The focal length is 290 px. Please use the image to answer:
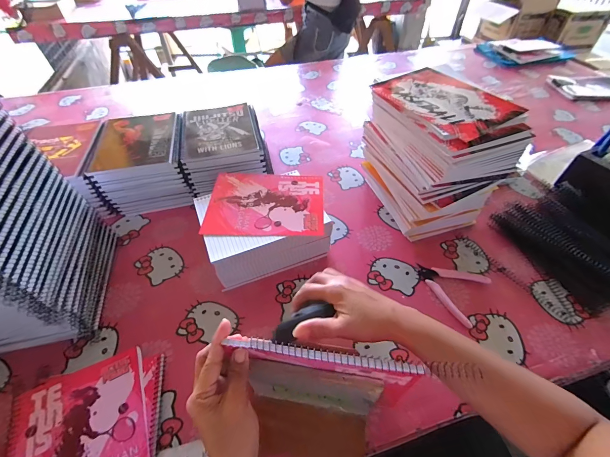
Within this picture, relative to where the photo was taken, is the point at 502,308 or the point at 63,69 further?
the point at 63,69

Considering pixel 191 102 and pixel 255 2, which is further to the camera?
pixel 255 2

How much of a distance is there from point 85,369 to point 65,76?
2.458 meters

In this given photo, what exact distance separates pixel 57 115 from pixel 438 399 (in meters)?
1.217

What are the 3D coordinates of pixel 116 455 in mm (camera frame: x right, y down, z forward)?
(-220, 264, 343)

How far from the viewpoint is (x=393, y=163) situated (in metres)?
0.511

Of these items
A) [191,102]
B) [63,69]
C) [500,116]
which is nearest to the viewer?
[500,116]

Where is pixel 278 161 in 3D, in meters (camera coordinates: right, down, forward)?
(-0.067, -0.170, 0.739)

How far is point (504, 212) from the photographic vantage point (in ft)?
1.861

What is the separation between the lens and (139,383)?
1.292 ft

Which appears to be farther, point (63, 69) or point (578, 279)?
point (63, 69)

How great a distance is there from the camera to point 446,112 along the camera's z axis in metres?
0.437

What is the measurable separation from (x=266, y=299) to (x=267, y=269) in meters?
0.051

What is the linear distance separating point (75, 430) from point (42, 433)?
0.039 m

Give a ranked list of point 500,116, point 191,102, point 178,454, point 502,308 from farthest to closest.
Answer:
point 191,102, point 502,308, point 500,116, point 178,454

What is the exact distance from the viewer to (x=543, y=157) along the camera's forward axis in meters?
0.746

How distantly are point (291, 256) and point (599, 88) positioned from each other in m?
1.217

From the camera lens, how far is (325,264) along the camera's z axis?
536 mm

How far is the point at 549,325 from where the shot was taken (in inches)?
18.01

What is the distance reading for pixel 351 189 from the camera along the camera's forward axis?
66.9 cm

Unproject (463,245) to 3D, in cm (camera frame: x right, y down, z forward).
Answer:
(30.0, 3.3, 55.9)

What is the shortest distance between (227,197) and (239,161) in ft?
0.340

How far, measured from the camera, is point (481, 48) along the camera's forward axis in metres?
1.222
